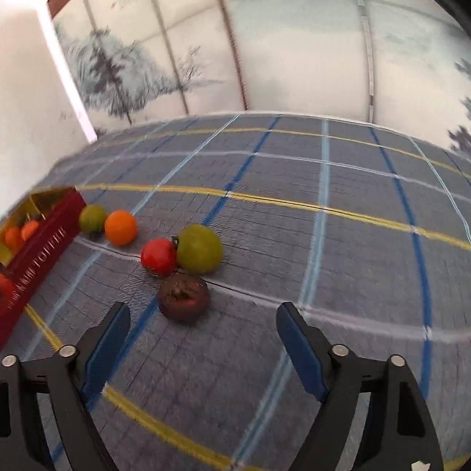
[request] With pixel x increasing to the right, is the image centre's x minus the orange fruit at (120,223)'s x-coordinate negative or positive?
A: positive
B: negative
[reply] A
[request] Which side of the orange fruit at (120,223), left or right, should a spoon go if it must sit between the orange fruit at (120,223) and the green tomato at (199,254) in the picture?
A: left
B: right
[reply] B
[request] If you pan a magnifier downward starting at the photo's top edge, which of the orange fruit at (120,223) or the dark brown round fruit at (182,294) does it pass over first?
A: the dark brown round fruit
B: the orange fruit
[reply] B
